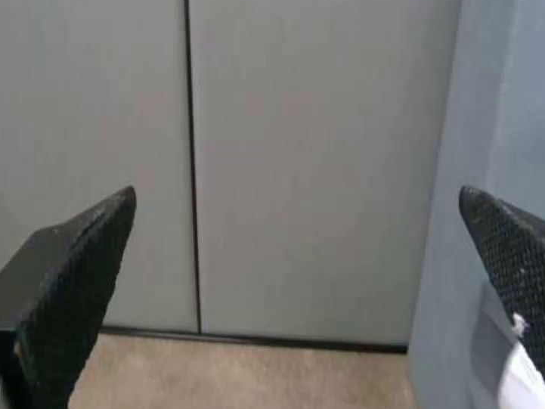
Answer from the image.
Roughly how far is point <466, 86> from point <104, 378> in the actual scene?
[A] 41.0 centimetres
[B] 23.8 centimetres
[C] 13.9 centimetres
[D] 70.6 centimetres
D
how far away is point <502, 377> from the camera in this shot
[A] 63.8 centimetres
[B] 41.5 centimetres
B
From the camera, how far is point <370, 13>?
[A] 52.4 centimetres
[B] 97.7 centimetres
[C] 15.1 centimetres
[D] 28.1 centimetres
A
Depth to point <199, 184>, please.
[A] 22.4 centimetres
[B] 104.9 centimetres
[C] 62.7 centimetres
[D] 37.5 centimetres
C
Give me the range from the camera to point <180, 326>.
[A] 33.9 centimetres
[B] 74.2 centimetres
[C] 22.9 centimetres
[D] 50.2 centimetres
B
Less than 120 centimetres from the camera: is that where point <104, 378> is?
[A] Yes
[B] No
A
